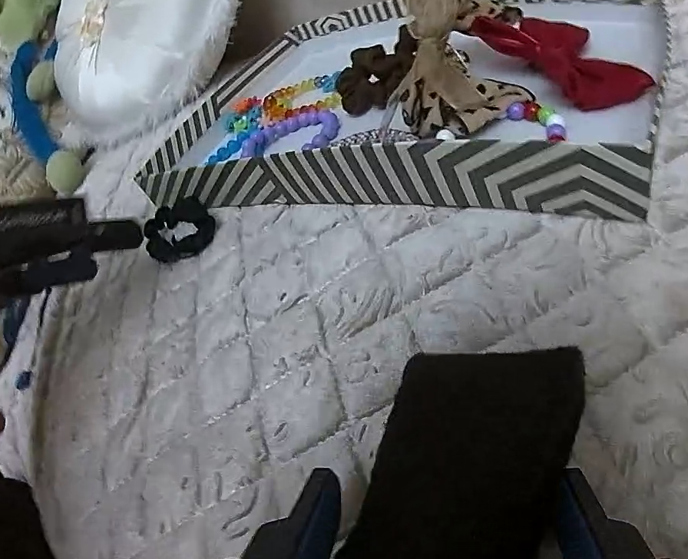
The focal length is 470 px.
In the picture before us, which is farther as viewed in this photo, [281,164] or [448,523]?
[281,164]

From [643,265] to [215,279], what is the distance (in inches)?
7.98

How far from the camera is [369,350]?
0.170 m

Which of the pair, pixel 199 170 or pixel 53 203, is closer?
pixel 53 203

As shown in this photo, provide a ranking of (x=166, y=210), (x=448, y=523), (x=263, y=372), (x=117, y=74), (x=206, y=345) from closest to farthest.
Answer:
(x=448, y=523), (x=263, y=372), (x=206, y=345), (x=166, y=210), (x=117, y=74)

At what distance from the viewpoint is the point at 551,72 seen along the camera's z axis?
0.726 ft

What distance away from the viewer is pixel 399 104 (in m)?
0.285

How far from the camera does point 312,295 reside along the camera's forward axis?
0.205m

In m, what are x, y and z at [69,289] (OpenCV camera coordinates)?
(-0.231, -0.002, 0.350)

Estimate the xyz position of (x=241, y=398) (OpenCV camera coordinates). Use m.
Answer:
(-0.042, 0.046, 0.183)

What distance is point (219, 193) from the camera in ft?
0.941

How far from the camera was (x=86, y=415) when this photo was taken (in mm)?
232

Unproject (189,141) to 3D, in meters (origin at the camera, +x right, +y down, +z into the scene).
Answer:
(-0.128, -0.114, 0.362)

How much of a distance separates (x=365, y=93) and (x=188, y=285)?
0.158m

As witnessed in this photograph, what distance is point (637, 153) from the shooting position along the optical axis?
13.2cm

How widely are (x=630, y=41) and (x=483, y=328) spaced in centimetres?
24.6

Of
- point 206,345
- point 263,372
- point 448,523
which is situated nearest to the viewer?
point 448,523

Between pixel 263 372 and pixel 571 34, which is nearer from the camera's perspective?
pixel 263 372

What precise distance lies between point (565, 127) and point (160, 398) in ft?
0.759

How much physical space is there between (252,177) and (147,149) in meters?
0.332

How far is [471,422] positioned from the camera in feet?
0.340

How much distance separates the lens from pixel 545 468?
90 mm
